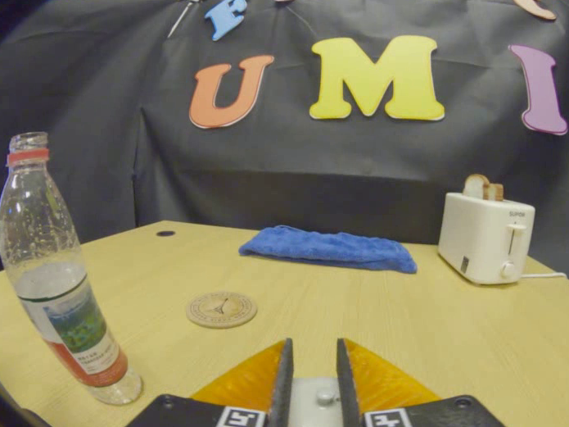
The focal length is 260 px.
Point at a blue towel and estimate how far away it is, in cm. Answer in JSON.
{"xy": [328, 247], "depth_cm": 53.2}
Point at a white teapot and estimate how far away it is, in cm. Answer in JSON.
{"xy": [317, 421], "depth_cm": 7.1}
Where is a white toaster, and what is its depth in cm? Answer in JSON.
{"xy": [486, 237], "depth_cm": 37.7}
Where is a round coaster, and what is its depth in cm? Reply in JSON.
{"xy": [221, 309], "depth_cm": 30.4}
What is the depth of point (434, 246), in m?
0.646
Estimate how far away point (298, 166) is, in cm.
68.5
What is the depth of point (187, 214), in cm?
83.0
